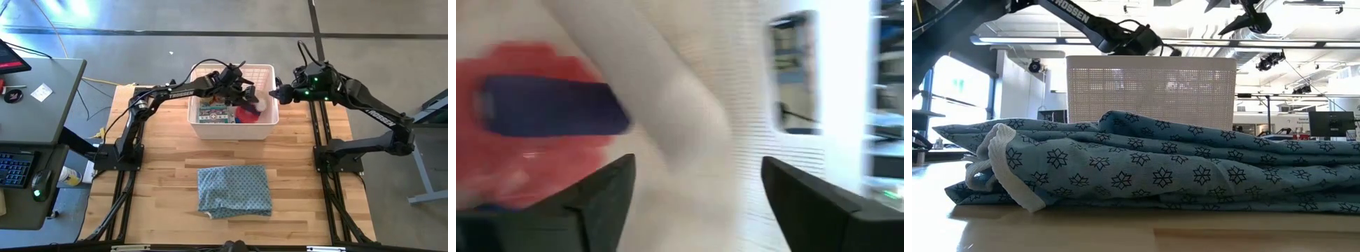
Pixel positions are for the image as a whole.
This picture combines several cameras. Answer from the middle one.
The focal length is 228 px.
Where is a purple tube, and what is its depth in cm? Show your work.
Pixel: (548, 105)
Endpoints: (553, 136), (555, 78)
Span in the image = sqrt((555 - 553)^2 + (136 - 78)^2) = 58 px
Physical span ≈ 3.8 cm
Depth = focal length * physical span / span in the image = 228 * 3.8 / 58 = 14.9 cm
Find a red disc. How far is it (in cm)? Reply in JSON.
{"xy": [522, 151], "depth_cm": 15.3}
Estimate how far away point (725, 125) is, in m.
0.197
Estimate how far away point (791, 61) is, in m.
0.149
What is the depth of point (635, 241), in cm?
23.4
